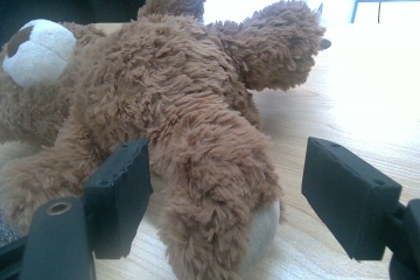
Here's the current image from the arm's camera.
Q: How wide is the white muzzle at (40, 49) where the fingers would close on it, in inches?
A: I'd say 2.0 in.
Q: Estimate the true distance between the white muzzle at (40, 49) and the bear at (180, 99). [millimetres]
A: That's roughly 147 mm.
